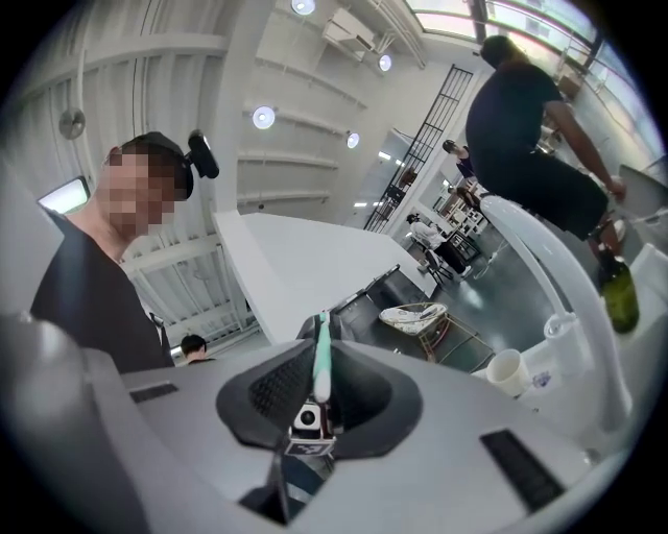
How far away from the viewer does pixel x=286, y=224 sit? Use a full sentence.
From the look of it, pixel x=286, y=224 is 3.02 m from the camera.
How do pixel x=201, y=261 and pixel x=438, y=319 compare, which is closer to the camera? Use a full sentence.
Between pixel x=201, y=261 and pixel x=438, y=319, the one that comes first in depth is pixel x=438, y=319.
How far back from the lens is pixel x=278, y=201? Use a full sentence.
Relative to the camera, pixel x=278, y=201 sits at a depth of 5.92 m.
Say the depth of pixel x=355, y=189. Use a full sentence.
The depth of pixel x=355, y=189 is 7.01 m.
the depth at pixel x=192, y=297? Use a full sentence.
Seen from the camera, pixel x=192, y=297 lies at a depth of 2.15 m.
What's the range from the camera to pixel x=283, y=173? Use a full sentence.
The z-distance from the camera to pixel x=283, y=173 is 5.26 m.
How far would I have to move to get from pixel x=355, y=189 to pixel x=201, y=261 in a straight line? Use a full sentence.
A string stretched from pixel x=355, y=189 to pixel x=201, y=261 would measure 7.02 m.
